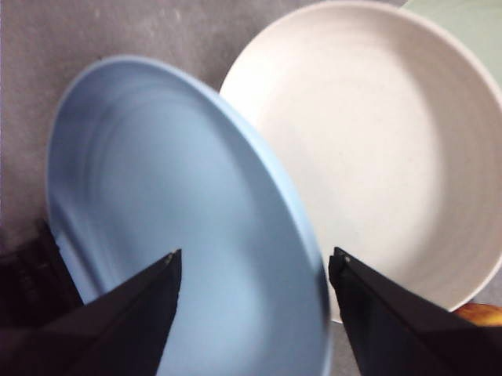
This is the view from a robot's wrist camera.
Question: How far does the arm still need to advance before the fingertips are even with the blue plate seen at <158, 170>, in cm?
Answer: 6.6

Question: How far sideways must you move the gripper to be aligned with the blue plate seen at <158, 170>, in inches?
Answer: 2.1 to the left

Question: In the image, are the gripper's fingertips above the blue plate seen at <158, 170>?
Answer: no

